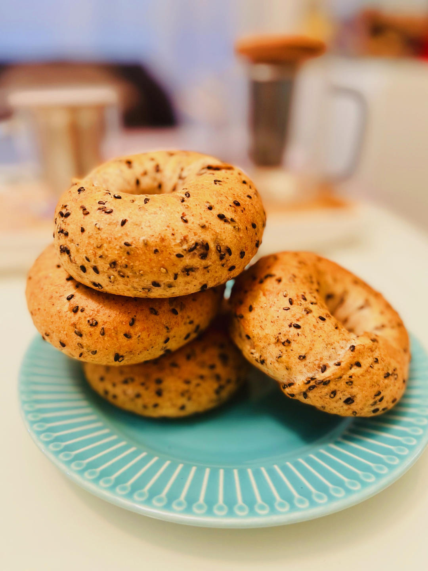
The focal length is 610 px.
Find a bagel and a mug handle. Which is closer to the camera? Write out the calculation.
Bagel: at (158, 224), depth ≈ 27.9 cm
Mug handle: at (359, 130), depth ≈ 65.5 cm
Depths: 27.9 < 65.5
Answer: bagel
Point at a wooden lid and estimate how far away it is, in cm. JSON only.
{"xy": [279, 49], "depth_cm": 56.1}
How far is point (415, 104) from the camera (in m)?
0.748
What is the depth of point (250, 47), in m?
0.569
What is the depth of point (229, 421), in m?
0.329
